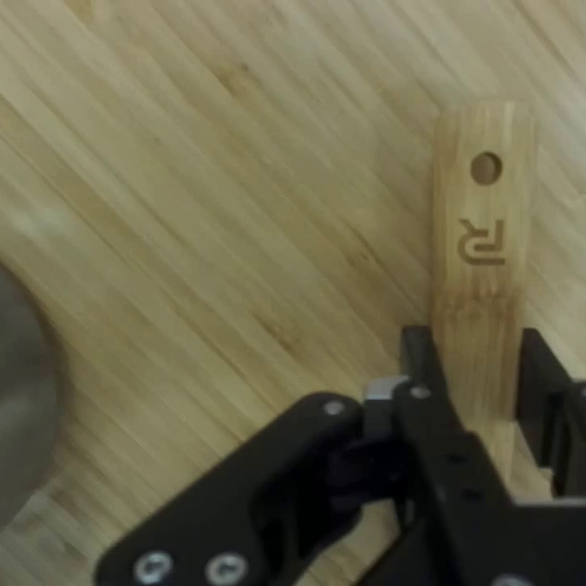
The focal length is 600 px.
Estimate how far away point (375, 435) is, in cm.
12.0
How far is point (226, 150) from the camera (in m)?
0.162
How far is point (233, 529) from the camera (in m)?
0.087
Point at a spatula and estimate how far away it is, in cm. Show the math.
Position in the image: (483, 280)
Opposite edges: (432, 287), (524, 289)
Size in the image = √((524 − 432)² + (289 − 287)²) = 92 px
Physical size ≈ 2.3 cm
Distance = focal length × physical size ÷ size in the image = 600 × 2.3 ÷ 92 = 15.0 cm
